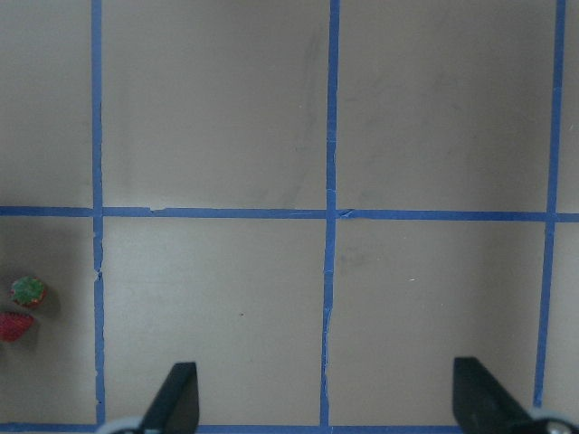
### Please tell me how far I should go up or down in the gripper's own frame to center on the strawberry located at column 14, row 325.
It's 77 mm down.

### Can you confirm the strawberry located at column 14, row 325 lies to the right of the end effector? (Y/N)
N

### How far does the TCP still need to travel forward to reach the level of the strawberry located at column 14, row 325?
253 mm more.

